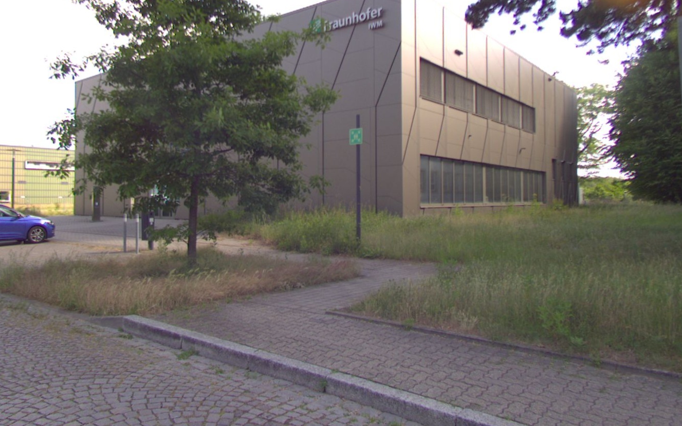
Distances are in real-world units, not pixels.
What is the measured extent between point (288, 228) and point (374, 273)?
6.88 meters

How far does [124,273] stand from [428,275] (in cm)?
605

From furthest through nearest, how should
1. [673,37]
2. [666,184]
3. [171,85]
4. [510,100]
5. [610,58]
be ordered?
1. [666,184]
2. [510,100]
3. [610,58]
4. [673,37]
5. [171,85]

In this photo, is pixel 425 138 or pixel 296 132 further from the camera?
pixel 425 138

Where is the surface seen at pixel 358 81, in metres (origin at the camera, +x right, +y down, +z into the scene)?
(0.75, -5.41, 21.77)

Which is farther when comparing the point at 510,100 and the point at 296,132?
the point at 510,100

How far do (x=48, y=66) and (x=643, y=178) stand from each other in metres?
47.9

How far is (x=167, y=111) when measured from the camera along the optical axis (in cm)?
776

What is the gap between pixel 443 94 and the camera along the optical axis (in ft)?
79.4

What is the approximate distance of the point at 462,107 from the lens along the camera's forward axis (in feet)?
84.9

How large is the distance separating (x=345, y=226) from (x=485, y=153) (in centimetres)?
1469

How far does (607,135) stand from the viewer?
50.0 meters

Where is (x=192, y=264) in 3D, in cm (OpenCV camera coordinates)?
(-280, 95, 950)

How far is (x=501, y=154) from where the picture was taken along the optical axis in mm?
30046

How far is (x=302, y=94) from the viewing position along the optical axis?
29.8ft

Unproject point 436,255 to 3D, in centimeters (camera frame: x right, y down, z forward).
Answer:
(214, 93, 1217)

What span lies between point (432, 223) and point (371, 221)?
8.63ft

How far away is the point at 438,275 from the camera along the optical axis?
390 inches

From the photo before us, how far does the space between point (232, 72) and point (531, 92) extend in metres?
30.0

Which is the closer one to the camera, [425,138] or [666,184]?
[425,138]

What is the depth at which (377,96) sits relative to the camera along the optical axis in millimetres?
21222

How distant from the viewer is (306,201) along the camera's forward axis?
35.1 ft

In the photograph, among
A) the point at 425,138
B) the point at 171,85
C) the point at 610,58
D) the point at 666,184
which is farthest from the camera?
the point at 666,184
